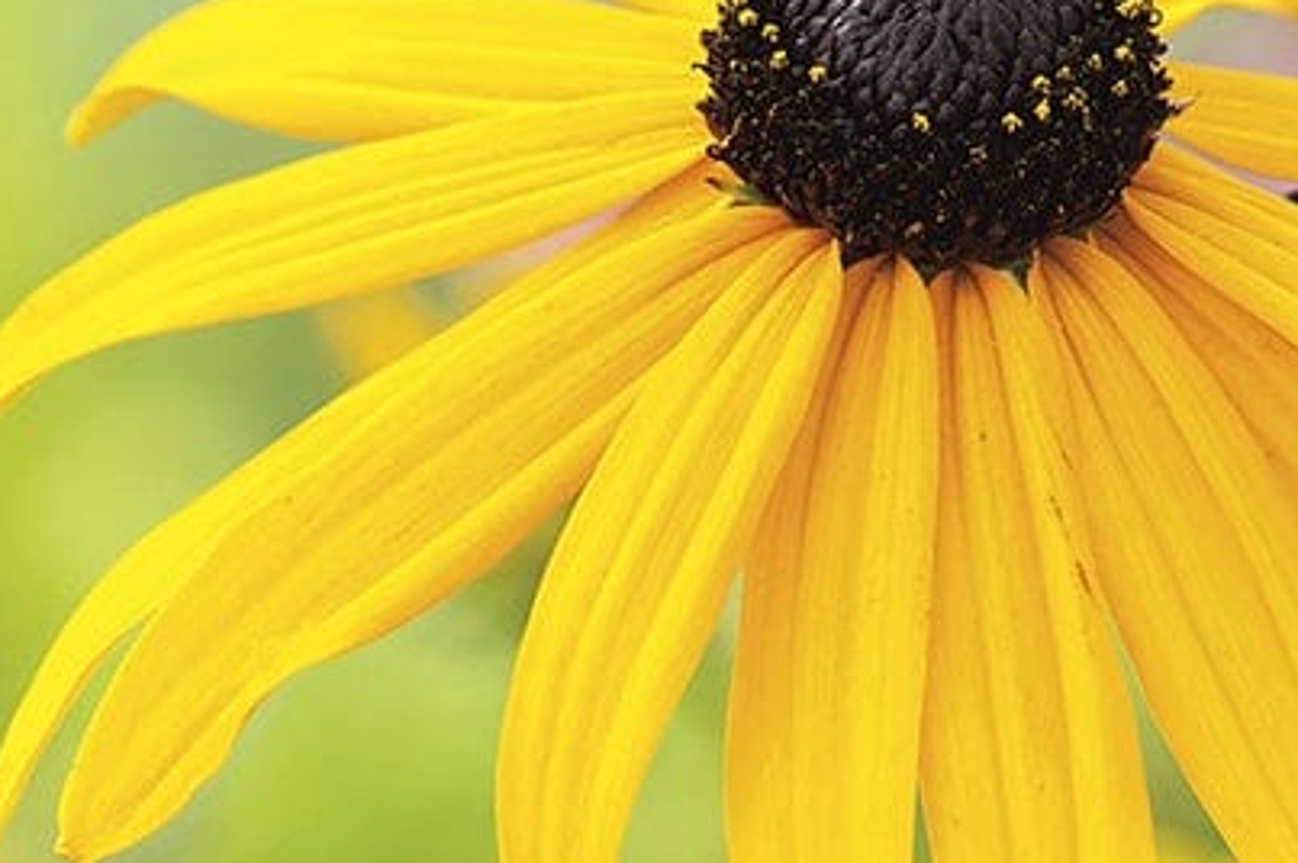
The elongated yellow petal at <1032, 771> from the flower disc florets at <935, 72>, distance? Answer in centimetres. Return JSON.
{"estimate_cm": 3.2}
